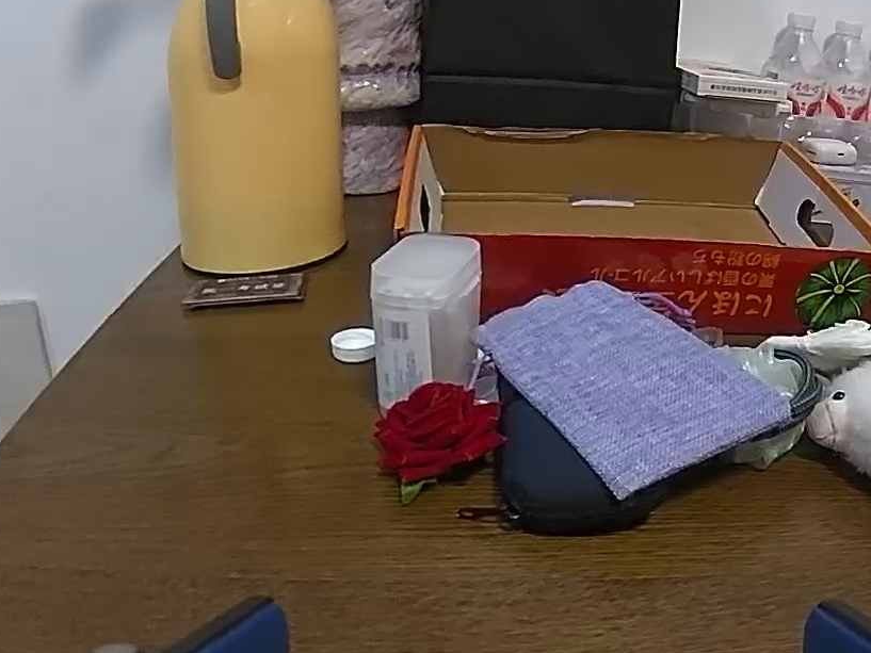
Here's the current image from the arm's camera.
Set the gripper width for the red fabric rose: how wide is it?
Answer: 57 mm
Give me the direct distance from the white cap at (342, 339) to the red fabric rose at (437, 430).
Answer: 149 mm
nearer the camera? the white cap at (342, 339) or the red fabric rose
Answer: The red fabric rose
